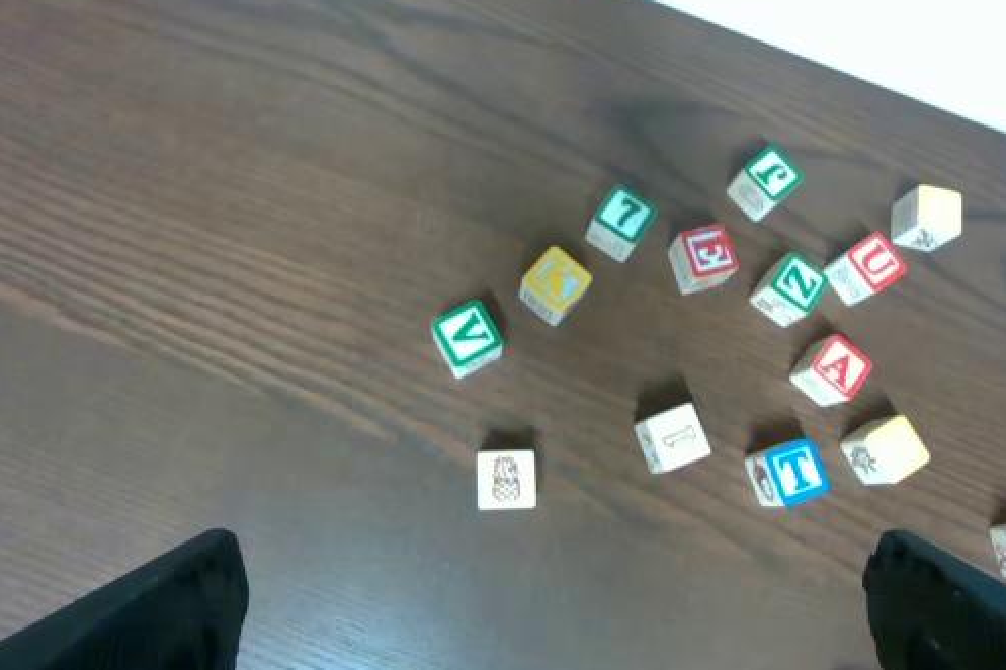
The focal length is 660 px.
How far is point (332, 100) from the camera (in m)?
0.425
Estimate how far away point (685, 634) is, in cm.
36.8
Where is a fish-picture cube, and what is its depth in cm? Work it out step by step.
Position in the image: (624, 215)
Edge pixels: (603, 249), (638, 197)
Span in the image = √((638 - 603)² + (249 - 197)²) = 63 px
Real span ≈ 3.8 cm
Distance from the camera = focal length · real span / span in the image = 660 · 3.8 / 63 = 39.8 cm
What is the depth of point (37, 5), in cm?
41.8
